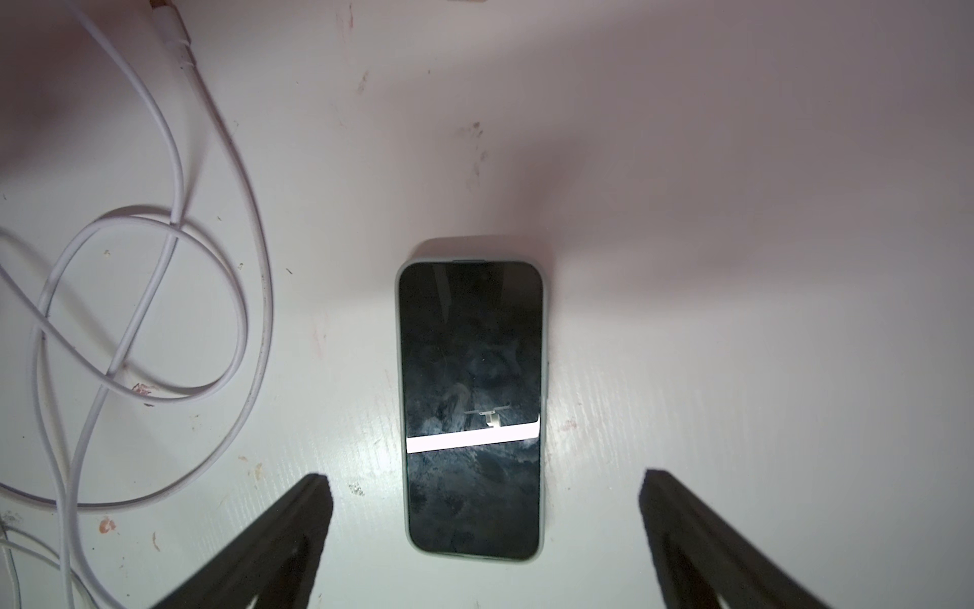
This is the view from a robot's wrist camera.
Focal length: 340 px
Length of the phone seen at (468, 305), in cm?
14.8
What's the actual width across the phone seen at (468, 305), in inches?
2.9
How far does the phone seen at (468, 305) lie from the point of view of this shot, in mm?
167
